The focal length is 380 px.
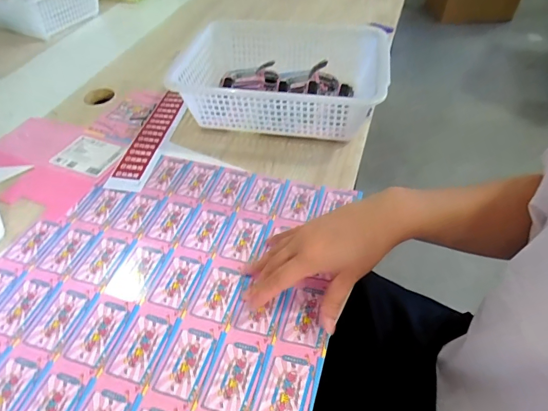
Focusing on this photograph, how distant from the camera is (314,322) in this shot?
41.3 cm

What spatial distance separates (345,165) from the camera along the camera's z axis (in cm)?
60.1

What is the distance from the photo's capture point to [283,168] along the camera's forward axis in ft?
1.981

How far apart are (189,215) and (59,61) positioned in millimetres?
781

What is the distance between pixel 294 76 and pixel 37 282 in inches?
22.21

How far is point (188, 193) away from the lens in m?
0.566

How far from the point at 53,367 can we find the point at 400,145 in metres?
1.718

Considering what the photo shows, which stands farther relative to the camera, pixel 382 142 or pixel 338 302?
pixel 382 142

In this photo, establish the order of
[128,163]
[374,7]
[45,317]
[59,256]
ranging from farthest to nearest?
[374,7] > [128,163] > [59,256] > [45,317]

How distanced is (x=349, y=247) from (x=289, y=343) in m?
0.123

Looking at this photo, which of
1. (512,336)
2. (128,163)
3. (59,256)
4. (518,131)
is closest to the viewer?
(512,336)

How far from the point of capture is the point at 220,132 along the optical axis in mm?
666

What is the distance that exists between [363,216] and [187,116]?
433 millimetres

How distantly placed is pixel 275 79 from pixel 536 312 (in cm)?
60.5

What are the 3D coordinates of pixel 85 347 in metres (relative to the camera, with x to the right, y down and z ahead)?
(-0.206, 0.156, 0.410)

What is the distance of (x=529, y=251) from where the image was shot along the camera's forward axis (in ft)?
1.086

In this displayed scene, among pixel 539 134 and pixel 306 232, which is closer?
pixel 306 232

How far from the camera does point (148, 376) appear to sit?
388 millimetres

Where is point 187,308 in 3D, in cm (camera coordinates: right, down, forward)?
(-10.1, 12.0, 43.7)

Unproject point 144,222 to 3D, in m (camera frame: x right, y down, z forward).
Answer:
(-0.183, 0.024, 0.529)

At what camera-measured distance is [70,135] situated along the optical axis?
2.231ft

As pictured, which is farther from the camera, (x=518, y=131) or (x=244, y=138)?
(x=518, y=131)

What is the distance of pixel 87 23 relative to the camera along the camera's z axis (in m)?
1.084
